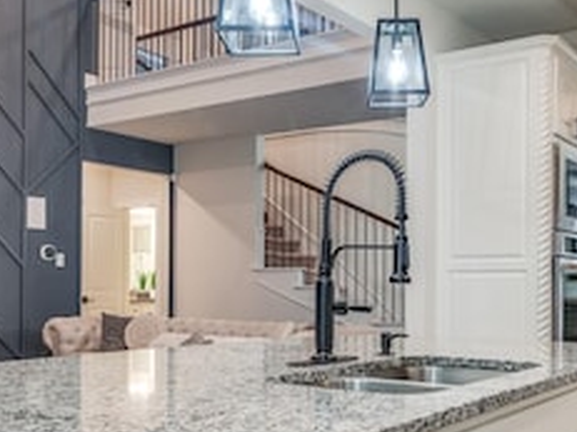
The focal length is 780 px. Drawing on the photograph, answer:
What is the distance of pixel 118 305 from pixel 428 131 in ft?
19.4

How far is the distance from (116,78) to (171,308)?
261 cm

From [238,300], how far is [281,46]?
5.80 meters

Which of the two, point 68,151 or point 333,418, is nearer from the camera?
point 333,418

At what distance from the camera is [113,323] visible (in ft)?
20.0

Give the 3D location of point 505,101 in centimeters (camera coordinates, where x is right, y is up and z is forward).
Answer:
(116, 60, 414)

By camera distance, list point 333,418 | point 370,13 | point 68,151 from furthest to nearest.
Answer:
point 68,151 → point 370,13 → point 333,418

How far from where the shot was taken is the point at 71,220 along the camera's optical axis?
7107 mm

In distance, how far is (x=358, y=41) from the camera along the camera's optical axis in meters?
5.49

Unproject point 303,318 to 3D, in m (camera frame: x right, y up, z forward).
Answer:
(0.16, -1.03, 7.67)

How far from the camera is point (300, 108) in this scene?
6637 mm

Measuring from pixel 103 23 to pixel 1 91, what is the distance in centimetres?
145

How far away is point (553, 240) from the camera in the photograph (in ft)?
13.1

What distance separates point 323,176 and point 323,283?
652cm

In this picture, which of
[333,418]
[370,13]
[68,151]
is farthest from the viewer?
[68,151]

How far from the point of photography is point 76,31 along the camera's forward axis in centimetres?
740

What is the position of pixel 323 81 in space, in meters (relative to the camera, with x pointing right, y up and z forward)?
(0.27, 0.97, 5.78)

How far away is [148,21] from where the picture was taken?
827 centimetres

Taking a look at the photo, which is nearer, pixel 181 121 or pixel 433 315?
pixel 433 315

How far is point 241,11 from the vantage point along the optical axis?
7.57 ft

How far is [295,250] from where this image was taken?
27.7 ft

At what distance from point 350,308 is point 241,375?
1.55ft
